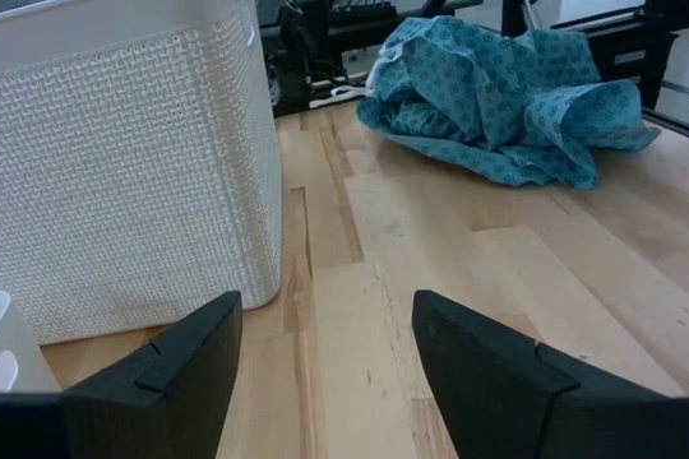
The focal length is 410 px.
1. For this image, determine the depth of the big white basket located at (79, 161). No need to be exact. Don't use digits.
Two hundred fifty-one millimetres.
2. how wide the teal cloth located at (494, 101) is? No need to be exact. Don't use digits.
One hundred thirty-four millimetres.
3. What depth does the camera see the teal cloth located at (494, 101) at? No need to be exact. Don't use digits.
Three hundred seventy-seven millimetres.
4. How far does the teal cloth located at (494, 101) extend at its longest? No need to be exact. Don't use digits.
Two hundred eighty-seven millimetres.
